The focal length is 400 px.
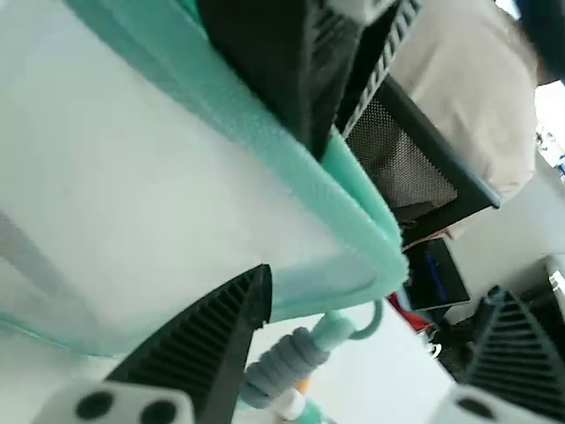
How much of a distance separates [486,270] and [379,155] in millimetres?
1966

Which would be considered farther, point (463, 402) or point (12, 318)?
point (12, 318)

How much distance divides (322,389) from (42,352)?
229mm

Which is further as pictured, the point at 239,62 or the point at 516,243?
the point at 516,243

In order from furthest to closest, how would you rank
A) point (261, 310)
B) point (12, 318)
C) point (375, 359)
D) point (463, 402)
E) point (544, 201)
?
point (544, 201), point (375, 359), point (12, 318), point (261, 310), point (463, 402)

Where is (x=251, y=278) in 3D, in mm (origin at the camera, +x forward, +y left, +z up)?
(124, 13, -21)

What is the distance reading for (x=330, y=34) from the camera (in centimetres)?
8.4

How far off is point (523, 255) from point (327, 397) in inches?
84.08

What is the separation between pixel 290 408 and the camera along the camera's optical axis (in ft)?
0.916

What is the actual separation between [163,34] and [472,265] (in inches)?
94.34

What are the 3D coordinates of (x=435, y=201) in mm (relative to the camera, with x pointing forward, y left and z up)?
(555, -201, 15)

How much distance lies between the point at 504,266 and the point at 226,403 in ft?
7.888

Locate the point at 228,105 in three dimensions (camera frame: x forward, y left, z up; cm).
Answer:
(10.5, 1.7, 2.8)

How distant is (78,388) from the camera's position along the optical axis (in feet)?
0.237

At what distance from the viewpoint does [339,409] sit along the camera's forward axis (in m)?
0.360

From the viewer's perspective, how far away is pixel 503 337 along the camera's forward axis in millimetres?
99

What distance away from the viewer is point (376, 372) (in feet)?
1.398

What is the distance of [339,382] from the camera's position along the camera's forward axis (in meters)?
0.378

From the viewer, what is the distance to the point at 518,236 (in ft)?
6.872

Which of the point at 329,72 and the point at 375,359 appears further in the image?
the point at 375,359

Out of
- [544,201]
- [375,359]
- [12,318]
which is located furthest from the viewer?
[544,201]

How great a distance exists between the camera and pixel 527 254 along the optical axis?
2.114m

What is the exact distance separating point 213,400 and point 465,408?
0.051 metres
